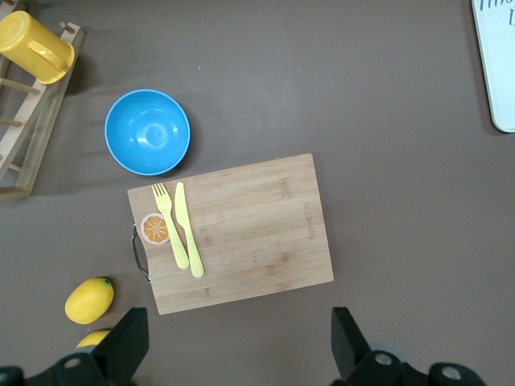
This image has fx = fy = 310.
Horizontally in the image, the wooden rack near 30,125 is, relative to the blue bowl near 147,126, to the left.
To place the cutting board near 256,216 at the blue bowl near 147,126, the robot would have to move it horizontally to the left in the image.
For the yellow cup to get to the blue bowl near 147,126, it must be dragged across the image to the right.
